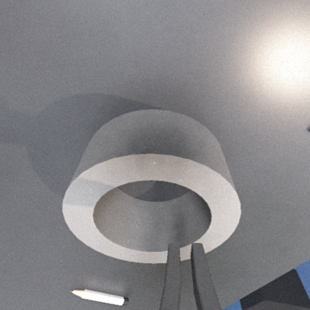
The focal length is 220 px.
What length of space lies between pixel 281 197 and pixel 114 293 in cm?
28.8

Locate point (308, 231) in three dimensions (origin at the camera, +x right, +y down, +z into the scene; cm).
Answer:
(16.6, 8.3, 22.7)

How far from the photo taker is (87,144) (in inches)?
6.47

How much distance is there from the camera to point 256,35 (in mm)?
115

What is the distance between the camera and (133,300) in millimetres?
356

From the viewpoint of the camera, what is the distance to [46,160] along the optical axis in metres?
0.175

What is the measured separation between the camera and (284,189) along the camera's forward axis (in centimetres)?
18.8

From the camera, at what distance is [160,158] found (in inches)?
4.27

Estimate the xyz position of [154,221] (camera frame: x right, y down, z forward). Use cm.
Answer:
(0.0, 5.7, 18.6)

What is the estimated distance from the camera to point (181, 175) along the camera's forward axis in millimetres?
115

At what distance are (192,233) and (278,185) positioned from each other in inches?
3.48

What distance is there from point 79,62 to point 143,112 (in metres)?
0.046

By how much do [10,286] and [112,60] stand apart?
14.51 inches

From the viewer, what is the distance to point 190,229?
0.543 feet

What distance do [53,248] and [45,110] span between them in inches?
7.14

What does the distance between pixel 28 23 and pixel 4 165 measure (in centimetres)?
11.3

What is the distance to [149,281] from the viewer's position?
31.0 cm

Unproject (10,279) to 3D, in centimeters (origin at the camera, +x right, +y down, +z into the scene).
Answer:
(-20.0, 17.3, 31.3)
